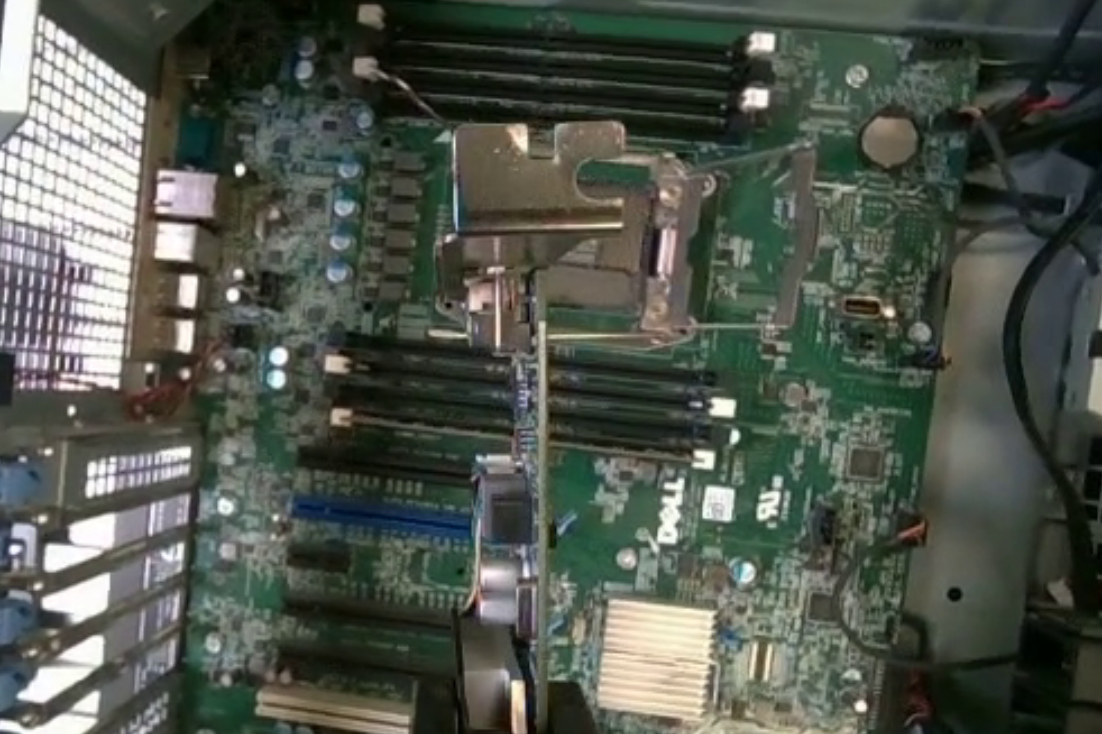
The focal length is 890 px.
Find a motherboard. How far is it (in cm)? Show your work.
Location: (726, 456)
Edge pixels: (198, 378), (928, 426)
Apparent span = √((928 - 198)² + (426 - 378)²) = 732 px
Actual span ≈ 28.7 cm
Depth = focal length · actual span / apparent span = 890 · 28.7 / 732 = 34.9 cm
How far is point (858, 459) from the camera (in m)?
0.335
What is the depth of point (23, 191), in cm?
25.6
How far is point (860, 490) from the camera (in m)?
0.335
